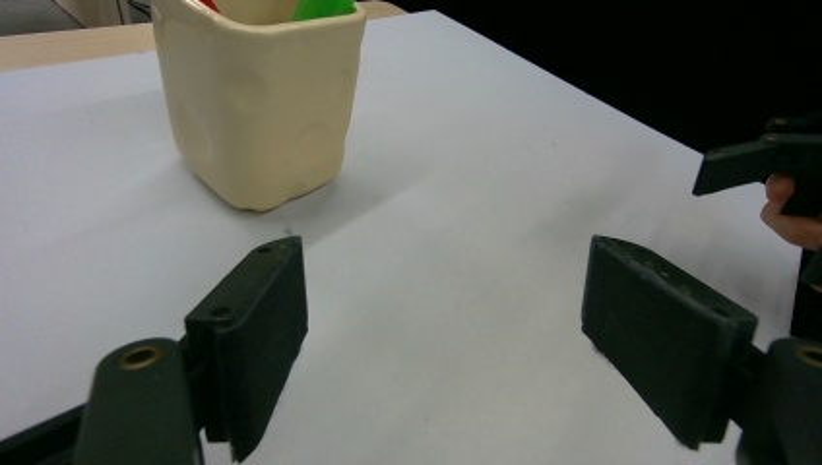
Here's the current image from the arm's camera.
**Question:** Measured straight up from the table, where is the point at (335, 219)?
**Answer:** About 0 millimeters.

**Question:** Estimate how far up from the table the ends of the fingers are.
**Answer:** About 107 millimeters.

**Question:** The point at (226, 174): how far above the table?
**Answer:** About 29 millimeters.

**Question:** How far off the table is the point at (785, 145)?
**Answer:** About 113 millimeters.

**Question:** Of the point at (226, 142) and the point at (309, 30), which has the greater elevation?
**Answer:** The point at (309, 30).

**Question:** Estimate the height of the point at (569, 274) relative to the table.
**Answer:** About 0 millimeters.

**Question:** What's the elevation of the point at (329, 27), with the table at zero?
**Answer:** About 112 millimeters.

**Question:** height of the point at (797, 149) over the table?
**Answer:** About 114 millimeters.

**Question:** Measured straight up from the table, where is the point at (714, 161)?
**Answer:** About 98 millimeters.

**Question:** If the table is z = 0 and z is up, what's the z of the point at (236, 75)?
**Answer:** About 92 millimeters.

